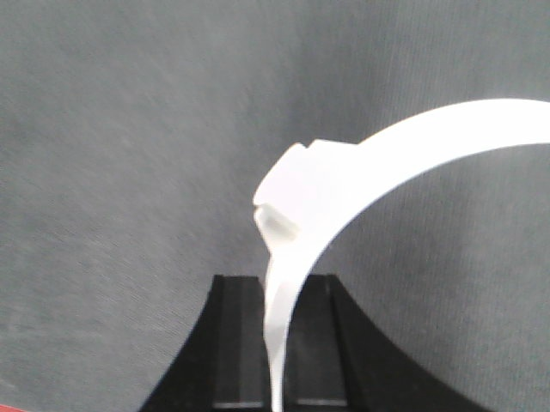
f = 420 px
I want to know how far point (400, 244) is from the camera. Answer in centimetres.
26.3 cm.
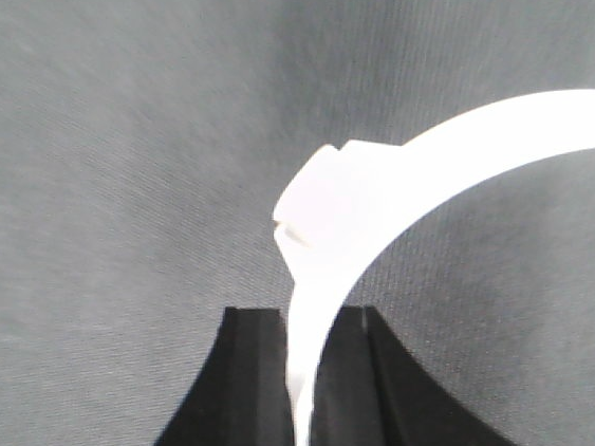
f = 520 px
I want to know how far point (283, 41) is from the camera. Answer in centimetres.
21.6 cm.
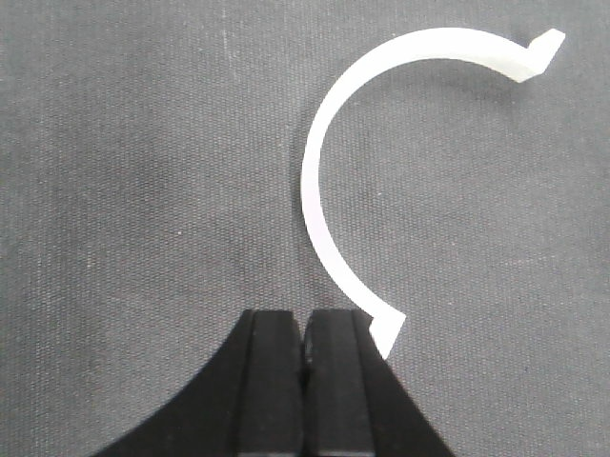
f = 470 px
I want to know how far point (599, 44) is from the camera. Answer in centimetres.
27.0 cm.
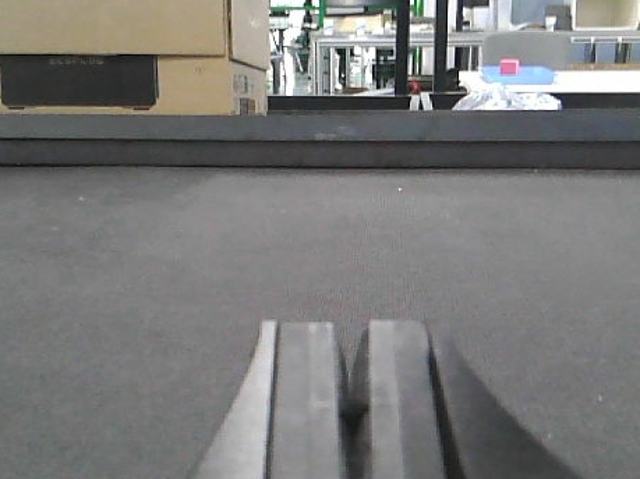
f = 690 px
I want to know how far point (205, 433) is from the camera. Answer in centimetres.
41.2 cm.
